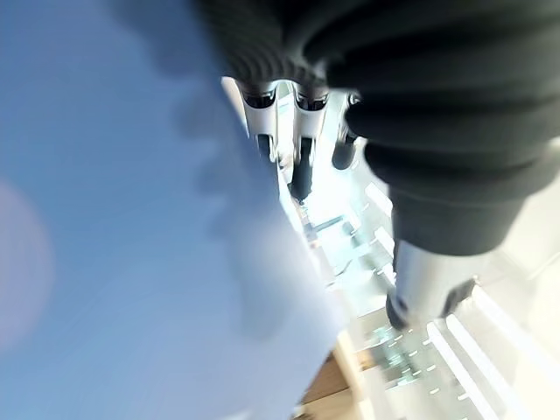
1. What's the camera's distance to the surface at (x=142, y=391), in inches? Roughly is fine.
Approximately 3 in.
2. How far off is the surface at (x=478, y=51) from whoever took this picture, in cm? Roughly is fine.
I'd estimate 4 cm.
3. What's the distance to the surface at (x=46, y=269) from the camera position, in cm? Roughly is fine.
Close to 6 cm.
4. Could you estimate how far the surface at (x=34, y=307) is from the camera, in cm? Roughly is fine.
The surface at (x=34, y=307) sits about 6 cm away.
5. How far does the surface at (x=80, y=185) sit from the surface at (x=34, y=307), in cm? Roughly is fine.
Straight line: 3 cm.
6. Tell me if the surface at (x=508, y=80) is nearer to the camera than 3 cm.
no
